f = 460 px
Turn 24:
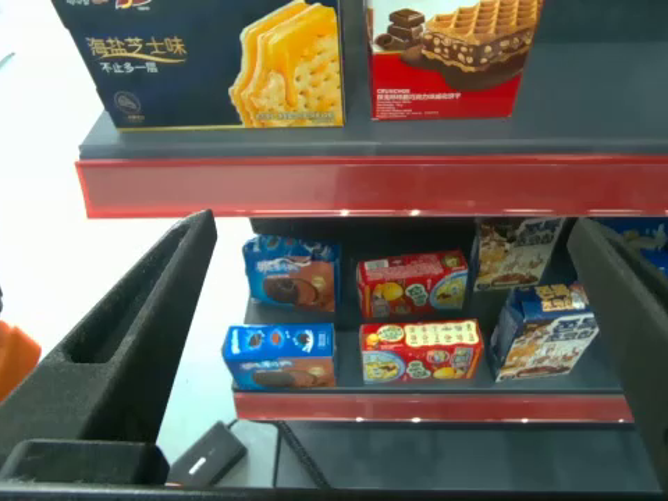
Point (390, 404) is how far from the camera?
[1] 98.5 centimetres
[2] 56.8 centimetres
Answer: [2]
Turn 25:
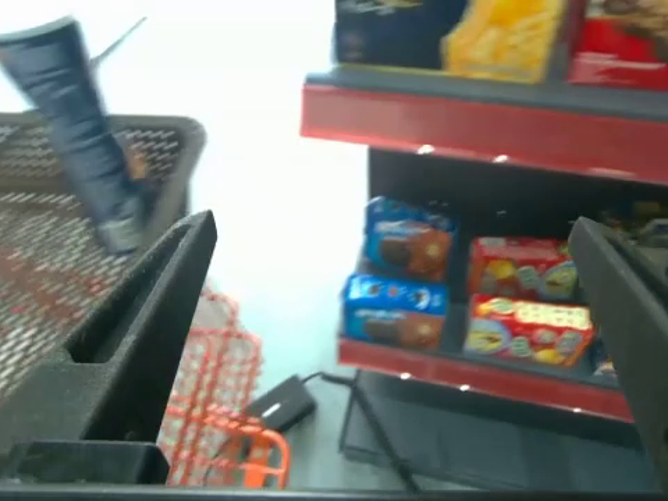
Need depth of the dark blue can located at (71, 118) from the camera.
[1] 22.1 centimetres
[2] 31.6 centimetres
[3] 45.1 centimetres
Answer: [2]
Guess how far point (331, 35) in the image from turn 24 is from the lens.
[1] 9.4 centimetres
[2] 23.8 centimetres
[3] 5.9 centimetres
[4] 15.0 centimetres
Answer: [2]
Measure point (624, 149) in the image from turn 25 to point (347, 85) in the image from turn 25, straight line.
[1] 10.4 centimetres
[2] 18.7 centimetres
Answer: [2]
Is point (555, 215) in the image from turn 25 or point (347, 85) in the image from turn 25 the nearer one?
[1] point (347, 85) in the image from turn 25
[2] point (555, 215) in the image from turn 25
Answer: [1]
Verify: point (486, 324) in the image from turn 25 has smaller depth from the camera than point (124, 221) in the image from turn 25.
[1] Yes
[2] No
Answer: [2]
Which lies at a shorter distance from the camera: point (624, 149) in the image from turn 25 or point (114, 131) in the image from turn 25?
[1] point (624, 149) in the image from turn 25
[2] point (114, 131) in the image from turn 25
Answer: [1]
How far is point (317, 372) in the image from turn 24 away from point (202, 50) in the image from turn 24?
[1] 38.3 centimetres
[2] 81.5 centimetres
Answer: [1]
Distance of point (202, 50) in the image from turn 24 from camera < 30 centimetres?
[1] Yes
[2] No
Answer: [1]
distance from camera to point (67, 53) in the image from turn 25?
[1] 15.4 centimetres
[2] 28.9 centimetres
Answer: [2]
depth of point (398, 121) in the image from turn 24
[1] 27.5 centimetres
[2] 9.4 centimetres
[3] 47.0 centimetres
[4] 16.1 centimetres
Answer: [1]
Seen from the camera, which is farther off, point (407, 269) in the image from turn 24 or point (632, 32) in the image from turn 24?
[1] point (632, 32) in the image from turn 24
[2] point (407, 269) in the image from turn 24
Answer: [2]
